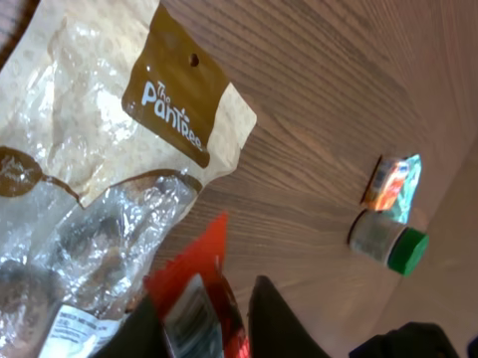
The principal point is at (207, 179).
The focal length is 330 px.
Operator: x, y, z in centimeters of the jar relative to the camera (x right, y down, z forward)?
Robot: (24.3, 8.2, 44.3)
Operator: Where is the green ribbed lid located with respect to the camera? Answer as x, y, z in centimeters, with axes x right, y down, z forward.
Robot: (26.4, 9.2, 42.0)
